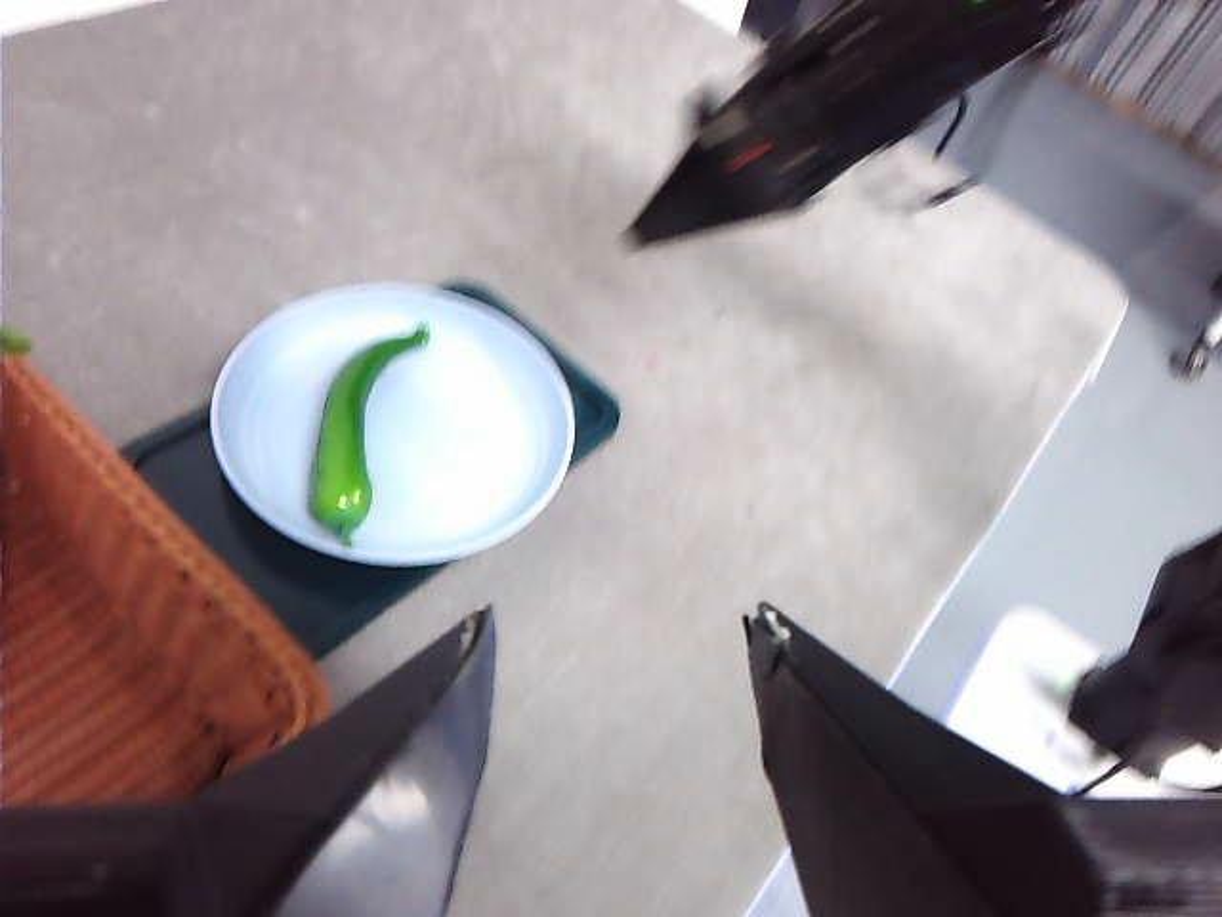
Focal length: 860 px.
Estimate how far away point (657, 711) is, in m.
0.466
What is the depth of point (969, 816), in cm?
6.9
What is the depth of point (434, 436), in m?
0.537
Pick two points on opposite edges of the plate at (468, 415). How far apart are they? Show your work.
Real size ≈ 20.5 cm
Opposite edges: (210, 424), (573, 424)
Size in pixels = 573 − 210 = 363 px
